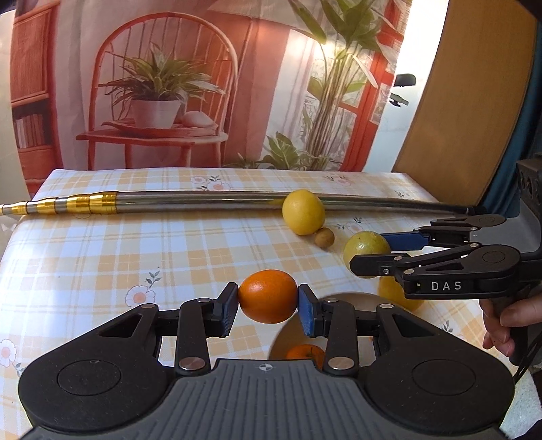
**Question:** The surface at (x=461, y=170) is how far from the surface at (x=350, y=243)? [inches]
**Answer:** 25.4

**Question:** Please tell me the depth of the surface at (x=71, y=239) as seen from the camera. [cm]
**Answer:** 24.9

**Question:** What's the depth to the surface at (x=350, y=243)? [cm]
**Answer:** 23.3

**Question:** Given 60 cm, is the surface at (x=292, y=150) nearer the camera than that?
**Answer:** nope

